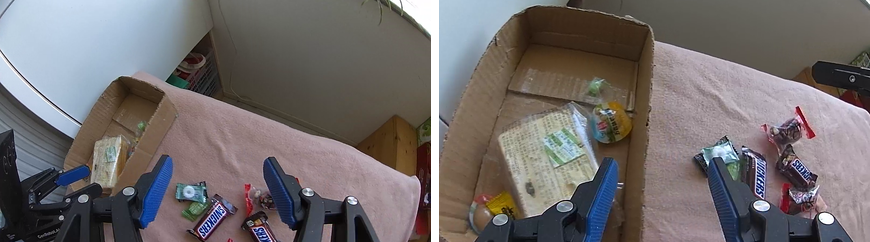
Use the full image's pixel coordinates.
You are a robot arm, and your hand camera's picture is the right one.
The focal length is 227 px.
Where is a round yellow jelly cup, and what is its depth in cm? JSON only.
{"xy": [612, 125], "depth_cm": 21.7}
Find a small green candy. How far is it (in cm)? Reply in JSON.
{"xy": [595, 86], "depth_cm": 23.7}
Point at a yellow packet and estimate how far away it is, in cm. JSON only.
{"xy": [502, 204], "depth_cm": 14.7}
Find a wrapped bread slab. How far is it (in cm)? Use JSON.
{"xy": [546, 158], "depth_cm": 16.6}
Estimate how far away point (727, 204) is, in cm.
8.1
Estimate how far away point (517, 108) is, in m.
0.211
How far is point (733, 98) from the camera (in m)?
0.306
